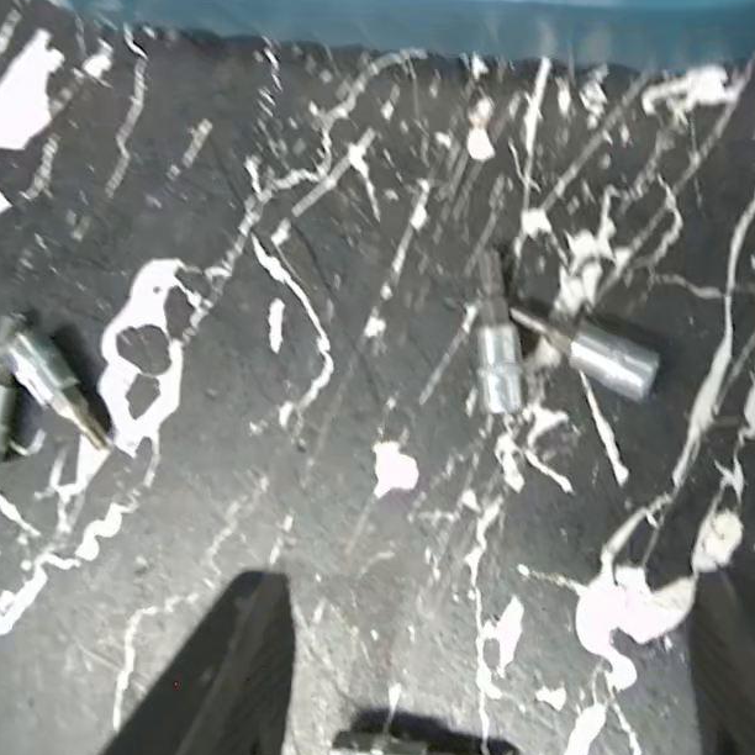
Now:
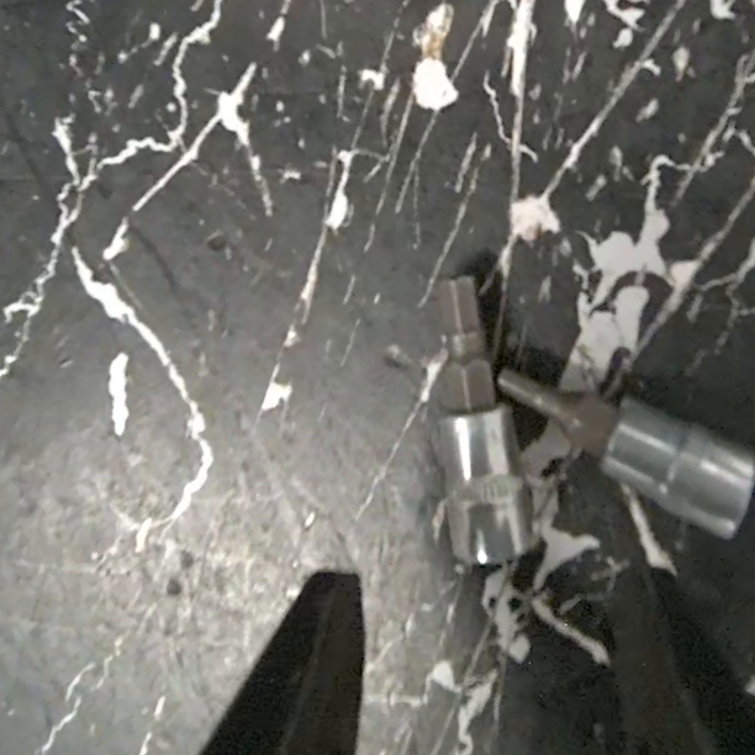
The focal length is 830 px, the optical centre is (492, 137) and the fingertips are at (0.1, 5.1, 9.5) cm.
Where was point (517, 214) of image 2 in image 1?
[526, 220]
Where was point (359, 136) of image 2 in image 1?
[434, 173]
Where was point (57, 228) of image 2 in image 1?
[244, 224]
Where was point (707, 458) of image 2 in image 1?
[628, 354]
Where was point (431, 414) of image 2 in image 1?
[469, 333]
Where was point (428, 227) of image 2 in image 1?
[473, 227]
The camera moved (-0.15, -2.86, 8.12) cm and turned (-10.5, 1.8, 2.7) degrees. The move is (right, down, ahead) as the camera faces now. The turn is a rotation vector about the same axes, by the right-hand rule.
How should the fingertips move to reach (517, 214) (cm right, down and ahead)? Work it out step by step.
In image 1: (526, 220)
Lens distortion: small
Corrected for the turn = (526, 220) rotated by (10.5, -1.8, -2.7) degrees = (500, 66)
Disparity in y = 66 − 214 = -148 px
Pixels from centre = 66 − 137 = -71 px
Depth = (focal length × move down − pixels from centre × move ahead) / disparity = (830 × (-2.86) − (-71) × 8.12) / (-148) = (-2373.8 − (-576.52)) / (-148) = -1797.28 / (-148) = 12.1 cm
Right of the camera = (x − centre x) × depth / focal length = (517 − 492) × 12.1 / 830 = 0.4 cm
Down from the camera = (y − centre y) × depth / focal length = (214 − 137) × 12.1 / 830 = 1.1 cm
From the fingertips = (right, down, depth) − fingertips = (0.4, 1.1, 12.1) − (0.1, 5.1, 9.5) = (0.3, -4.0, 2.6) cm
Between the fingers? no
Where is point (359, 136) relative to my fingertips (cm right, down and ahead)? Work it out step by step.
In image 1: (434, 173)
Lens distortion: small
Corrected for the turn = (434, 173) rotated by (10.5, -1.8, -2.7) degrees = (405, 23)
Disparity in y = 23 − 136 = -113 px
Pixels from centre = 23 − 137 = -114 px
Depth = (focal length × move down − pixels from centre × move ahead) / disparity = (830 × (-2.86) − (-114) × 8.12) / (-113) = (-2373.8 − (-925.68)) / (-113) = -1448.12 / (-113) = 12.8 cm
Right of the camera = (x − centre x) × depth / focal length = (359 − 492) × 12.8 / 830 = -2.1 cm
Down from the camera = (y − centre y) × depth / focal length = (136 − 137) × 12.8 / 830 = 0.0 cm
From the fingertips = (right, down, depth) − fingertips = (-2.1, 0.0, 12.8) − (0.1, 5.1, 9.5) = (-2.2, -5.1, 3.3) cm
Between the fingers? no
